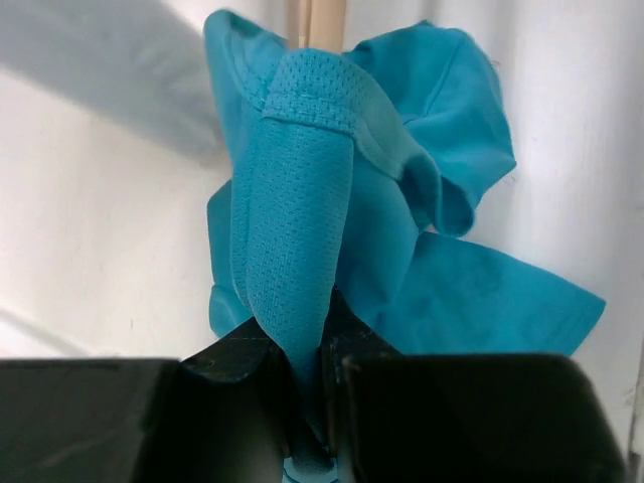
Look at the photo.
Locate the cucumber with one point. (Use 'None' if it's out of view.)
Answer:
None
quick q: the t-shirt @ (303,201) farther from cam than the point at (144,38)? Yes or no? (Use 'None' if it's out of view.)
Answer:
No.
